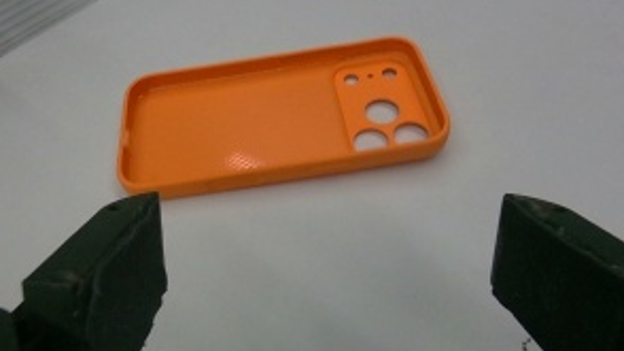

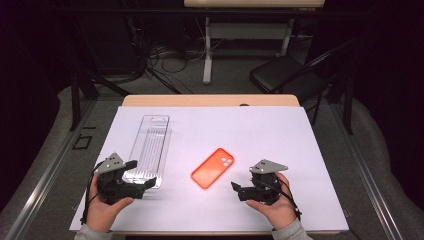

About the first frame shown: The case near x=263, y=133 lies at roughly 228 mm from the camera.
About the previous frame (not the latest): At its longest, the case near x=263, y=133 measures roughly 155 mm.
